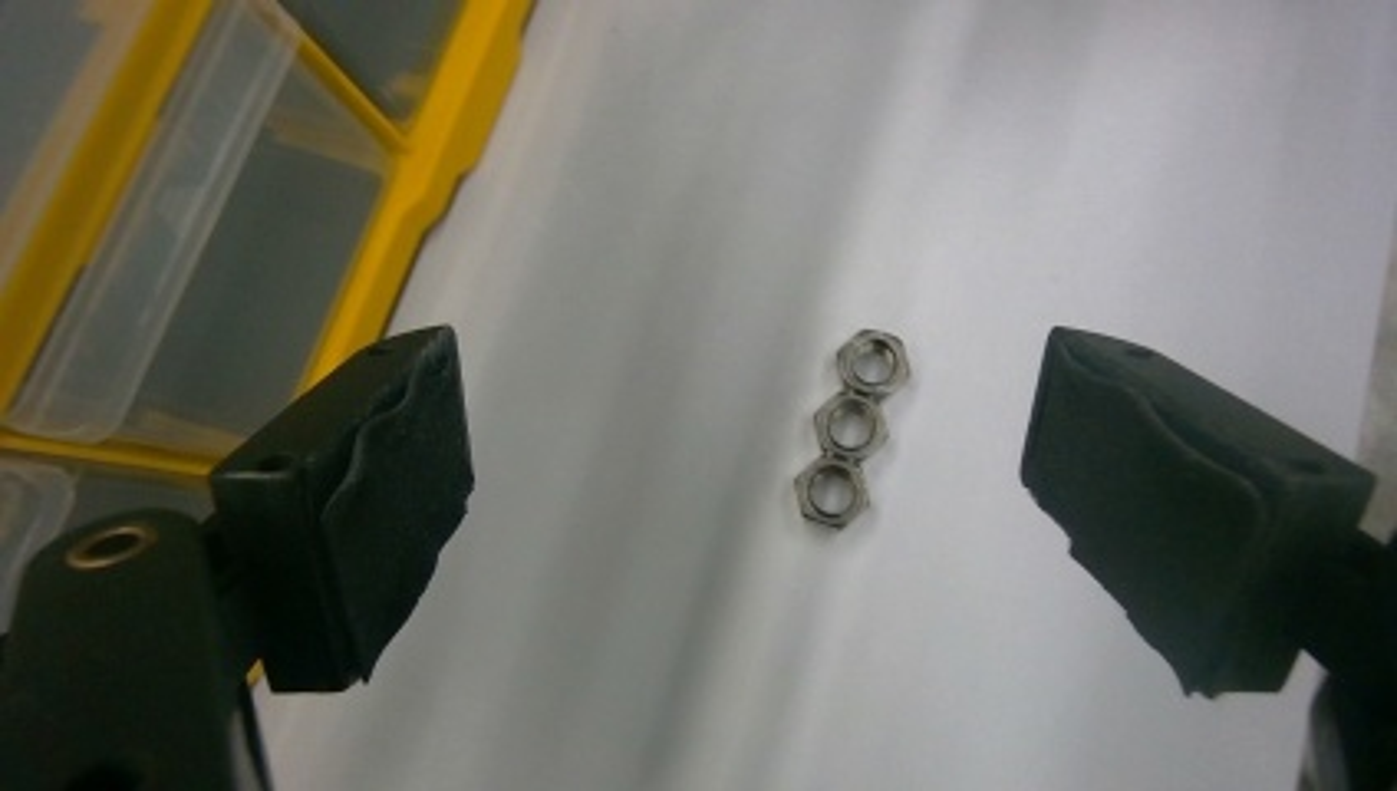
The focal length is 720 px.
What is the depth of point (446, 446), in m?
0.092
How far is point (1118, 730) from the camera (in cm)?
19.7
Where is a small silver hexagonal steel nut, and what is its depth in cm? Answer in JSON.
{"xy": [835, 476], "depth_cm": 22.5}
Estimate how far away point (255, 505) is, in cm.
6.6
